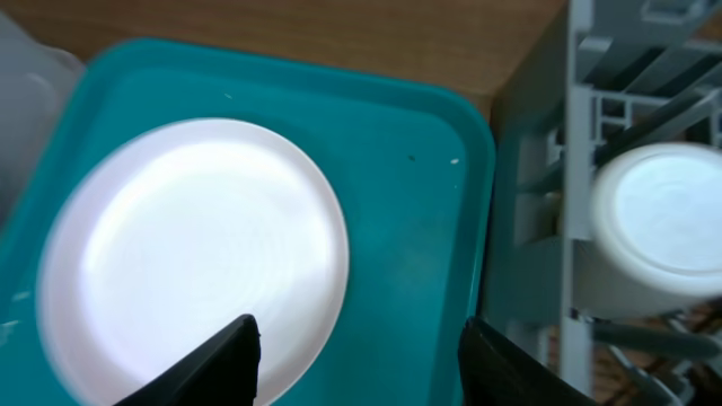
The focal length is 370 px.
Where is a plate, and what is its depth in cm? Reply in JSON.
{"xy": [193, 259], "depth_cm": 24.9}
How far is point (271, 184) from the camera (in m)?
0.253
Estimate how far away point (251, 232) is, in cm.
25.0
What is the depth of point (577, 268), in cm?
15.3
